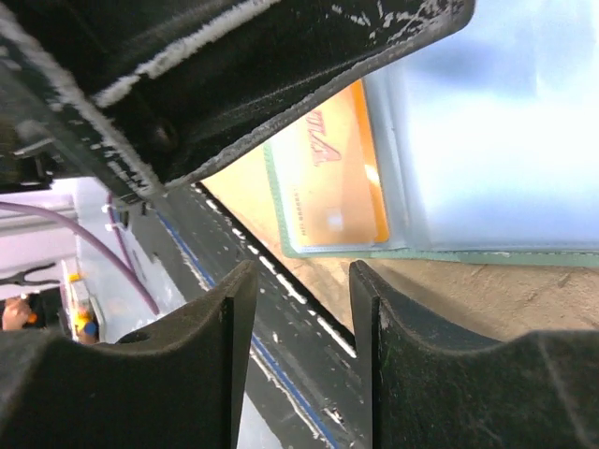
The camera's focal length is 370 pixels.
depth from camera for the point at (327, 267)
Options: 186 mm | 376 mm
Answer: 186 mm
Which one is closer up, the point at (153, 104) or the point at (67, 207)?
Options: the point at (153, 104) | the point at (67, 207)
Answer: the point at (153, 104)
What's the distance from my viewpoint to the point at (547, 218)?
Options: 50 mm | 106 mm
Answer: 106 mm
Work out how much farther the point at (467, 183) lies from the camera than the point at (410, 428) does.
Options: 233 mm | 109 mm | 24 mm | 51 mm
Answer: 51 mm
